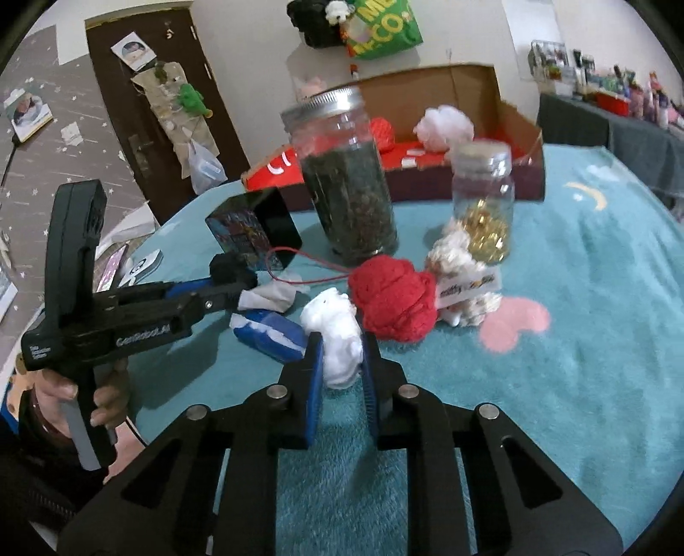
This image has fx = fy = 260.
<question>What's farther from the viewpoint: point x=236, y=227 or point x=206, y=360?</question>
<answer>point x=236, y=227</answer>
<question>farther from camera: point x=189, y=402 or point x=426, y=369?</question>
<answer>point x=189, y=402</answer>
<question>Who is nearer to the camera, point x=561, y=286 or point x=392, y=78?</question>
<answer>point x=561, y=286</answer>
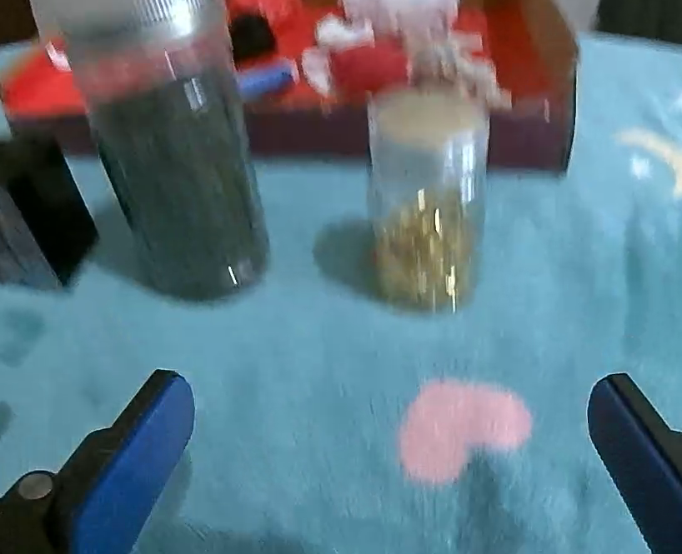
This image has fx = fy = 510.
<question>What's farther from the viewpoint: point x=373, y=36 or point x=392, y=57?</question>
<answer>point x=373, y=36</answer>
<question>farther from camera: point x=303, y=130 or point x=378, y=239?</question>
<answer>point x=303, y=130</answer>
<question>Who is nearer to the camera, point x=95, y=536 or point x=279, y=217?</question>
<answer>point x=95, y=536</answer>
